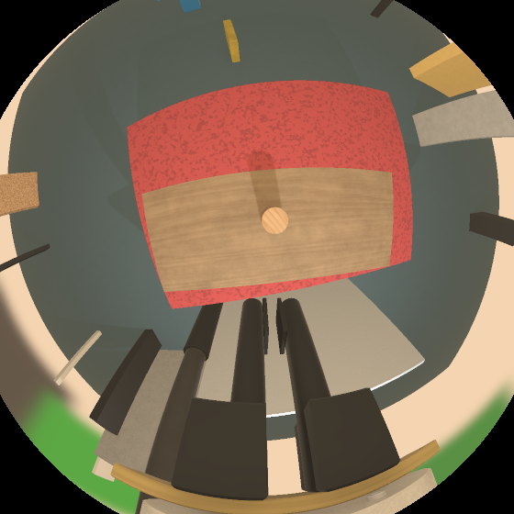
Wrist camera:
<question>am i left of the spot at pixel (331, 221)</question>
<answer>Yep</answer>
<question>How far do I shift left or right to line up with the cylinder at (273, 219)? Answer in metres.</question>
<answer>Right by 0.022 m</answer>
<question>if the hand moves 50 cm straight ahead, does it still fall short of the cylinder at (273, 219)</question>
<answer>Nope</answer>
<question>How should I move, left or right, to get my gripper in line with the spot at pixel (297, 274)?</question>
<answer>Right</answer>
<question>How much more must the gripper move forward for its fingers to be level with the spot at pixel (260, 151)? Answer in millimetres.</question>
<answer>321 mm</answer>
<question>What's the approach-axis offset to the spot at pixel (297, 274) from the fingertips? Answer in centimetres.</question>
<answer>31.7 cm</answer>
